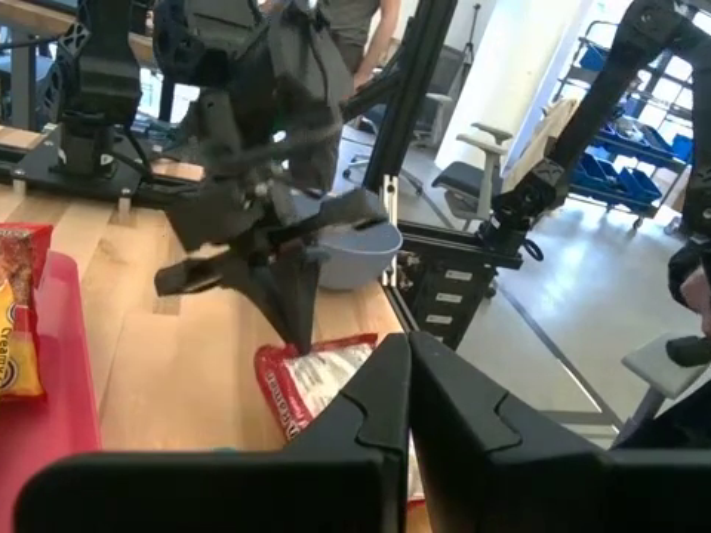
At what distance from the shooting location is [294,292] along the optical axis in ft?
1.164

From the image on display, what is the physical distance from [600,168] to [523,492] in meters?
5.338

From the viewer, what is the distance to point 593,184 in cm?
465.2

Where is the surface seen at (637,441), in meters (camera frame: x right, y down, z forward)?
(0.501, 0.311, 0.827)

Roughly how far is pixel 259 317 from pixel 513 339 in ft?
6.944

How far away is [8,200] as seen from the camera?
1.723 ft

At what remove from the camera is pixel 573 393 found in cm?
209.5

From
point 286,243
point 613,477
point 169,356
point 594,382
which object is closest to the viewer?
point 613,477

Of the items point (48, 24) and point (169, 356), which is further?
point (48, 24)

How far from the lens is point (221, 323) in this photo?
0.447 metres

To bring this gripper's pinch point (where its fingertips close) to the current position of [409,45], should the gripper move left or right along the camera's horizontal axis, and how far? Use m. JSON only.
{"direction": "right", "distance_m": 0.052}

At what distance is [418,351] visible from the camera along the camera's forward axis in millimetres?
94

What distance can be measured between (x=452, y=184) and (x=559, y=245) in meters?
1.833

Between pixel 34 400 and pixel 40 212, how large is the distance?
292mm

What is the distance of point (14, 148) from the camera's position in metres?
0.603

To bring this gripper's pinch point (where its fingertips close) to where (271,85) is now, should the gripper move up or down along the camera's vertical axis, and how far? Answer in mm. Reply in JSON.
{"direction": "up", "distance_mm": 137}

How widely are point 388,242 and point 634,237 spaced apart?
529.2 centimetres

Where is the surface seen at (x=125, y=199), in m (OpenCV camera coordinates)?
(-0.271, -0.080, 0.572)

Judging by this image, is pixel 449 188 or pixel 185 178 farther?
pixel 449 188

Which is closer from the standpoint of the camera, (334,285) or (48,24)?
(334,285)

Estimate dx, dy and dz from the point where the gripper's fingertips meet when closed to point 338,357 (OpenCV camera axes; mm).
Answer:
(-26, 51, 264)

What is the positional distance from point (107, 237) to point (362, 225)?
0.309 metres

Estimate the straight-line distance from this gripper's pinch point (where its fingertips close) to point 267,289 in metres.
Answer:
0.260

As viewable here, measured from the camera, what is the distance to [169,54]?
0.357 metres

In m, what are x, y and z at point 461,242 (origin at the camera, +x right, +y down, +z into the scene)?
(0.172, -0.040, 0.773)

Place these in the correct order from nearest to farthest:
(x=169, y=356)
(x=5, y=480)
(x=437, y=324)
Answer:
(x=5, y=480) < (x=169, y=356) < (x=437, y=324)

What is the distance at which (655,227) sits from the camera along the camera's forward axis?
17.095ft
